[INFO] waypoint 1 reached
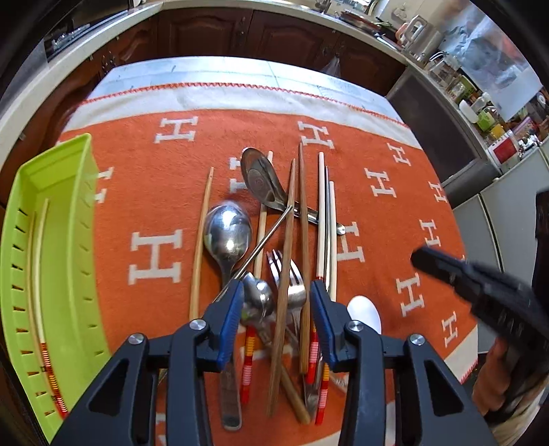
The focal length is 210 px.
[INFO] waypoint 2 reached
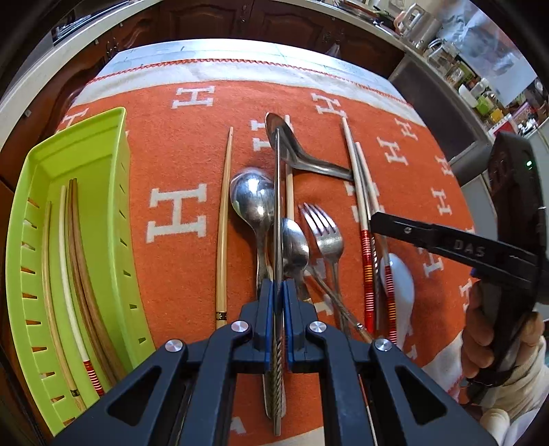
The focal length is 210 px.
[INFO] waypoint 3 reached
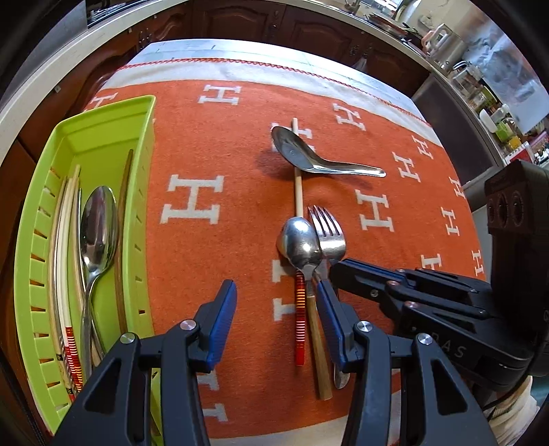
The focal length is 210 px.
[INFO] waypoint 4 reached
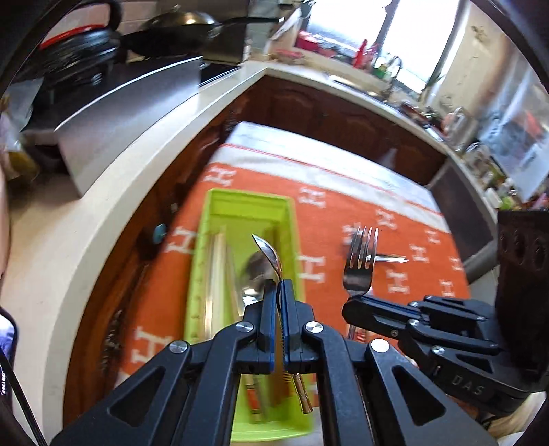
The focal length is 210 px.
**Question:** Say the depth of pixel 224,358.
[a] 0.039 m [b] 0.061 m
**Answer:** [b] 0.061 m

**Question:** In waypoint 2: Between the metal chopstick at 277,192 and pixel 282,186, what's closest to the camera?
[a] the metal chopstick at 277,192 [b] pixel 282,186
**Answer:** [a] the metal chopstick at 277,192

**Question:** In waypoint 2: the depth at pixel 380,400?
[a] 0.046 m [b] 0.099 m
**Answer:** [a] 0.046 m

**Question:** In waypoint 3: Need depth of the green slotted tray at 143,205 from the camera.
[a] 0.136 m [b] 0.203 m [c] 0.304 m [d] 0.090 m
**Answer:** [a] 0.136 m

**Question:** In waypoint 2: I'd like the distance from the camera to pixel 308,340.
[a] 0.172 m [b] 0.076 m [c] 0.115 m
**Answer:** [b] 0.076 m

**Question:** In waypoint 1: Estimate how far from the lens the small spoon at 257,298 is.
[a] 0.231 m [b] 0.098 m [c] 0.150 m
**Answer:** [c] 0.150 m

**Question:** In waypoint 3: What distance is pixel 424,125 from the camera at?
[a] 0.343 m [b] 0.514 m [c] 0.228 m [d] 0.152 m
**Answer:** [a] 0.343 m

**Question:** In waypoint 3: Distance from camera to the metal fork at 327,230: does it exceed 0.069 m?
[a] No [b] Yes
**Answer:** [b] Yes

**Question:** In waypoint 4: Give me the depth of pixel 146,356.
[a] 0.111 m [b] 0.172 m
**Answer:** [b] 0.172 m

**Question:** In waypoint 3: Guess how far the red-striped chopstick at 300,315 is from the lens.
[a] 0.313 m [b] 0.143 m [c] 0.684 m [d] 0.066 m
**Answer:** [b] 0.143 m

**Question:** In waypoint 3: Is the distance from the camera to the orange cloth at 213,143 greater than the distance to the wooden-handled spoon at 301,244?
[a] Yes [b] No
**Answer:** [a] Yes

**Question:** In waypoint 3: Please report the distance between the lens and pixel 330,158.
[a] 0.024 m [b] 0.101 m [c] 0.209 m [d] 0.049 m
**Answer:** [c] 0.209 m

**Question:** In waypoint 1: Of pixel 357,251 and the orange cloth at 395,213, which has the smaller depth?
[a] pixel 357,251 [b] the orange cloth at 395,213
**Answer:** [a] pixel 357,251

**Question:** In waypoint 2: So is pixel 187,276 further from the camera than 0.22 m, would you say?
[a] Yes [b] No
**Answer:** [b] No

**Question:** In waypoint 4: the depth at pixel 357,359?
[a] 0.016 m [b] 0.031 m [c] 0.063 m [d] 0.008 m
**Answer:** [c] 0.063 m

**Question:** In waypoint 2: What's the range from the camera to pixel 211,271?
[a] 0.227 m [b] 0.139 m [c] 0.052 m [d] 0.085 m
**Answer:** [b] 0.139 m

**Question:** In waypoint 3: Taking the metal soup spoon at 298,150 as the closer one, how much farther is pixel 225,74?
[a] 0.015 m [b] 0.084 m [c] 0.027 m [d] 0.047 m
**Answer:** [d] 0.047 m

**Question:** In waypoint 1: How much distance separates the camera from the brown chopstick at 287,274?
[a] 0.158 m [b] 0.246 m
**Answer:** [a] 0.158 m

